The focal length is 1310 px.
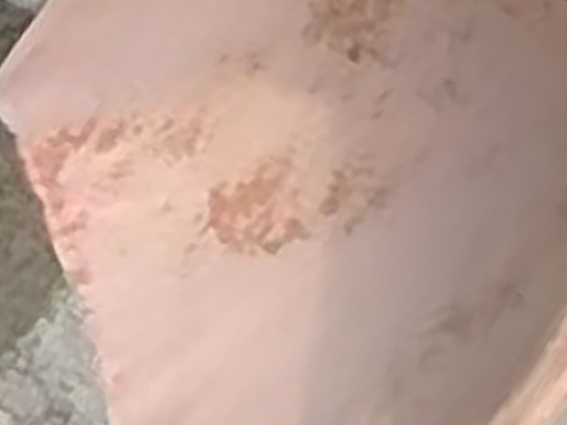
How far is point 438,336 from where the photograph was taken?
32.18 inches

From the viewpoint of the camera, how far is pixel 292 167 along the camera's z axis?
893 mm

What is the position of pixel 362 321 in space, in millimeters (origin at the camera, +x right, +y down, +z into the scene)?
(50, 70, 846)

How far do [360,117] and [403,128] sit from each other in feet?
0.104

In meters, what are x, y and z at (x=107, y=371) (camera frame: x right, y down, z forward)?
(-0.119, 0.108, 0.890)

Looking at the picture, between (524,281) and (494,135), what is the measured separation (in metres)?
0.099

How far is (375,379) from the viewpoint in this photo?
82.5 cm

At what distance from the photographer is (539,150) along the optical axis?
821 mm

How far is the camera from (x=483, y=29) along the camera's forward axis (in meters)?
0.854

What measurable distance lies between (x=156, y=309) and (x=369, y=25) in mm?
242

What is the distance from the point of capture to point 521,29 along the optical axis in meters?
0.840

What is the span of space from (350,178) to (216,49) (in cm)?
13.7

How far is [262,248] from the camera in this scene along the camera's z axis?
2.915 ft

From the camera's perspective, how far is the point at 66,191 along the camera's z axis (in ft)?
3.047

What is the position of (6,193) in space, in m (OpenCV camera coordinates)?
(-0.194, -0.013, 0.917)

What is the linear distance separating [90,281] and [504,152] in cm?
29.8

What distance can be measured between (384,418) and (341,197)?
0.507 feet

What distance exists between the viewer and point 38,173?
0.932 metres
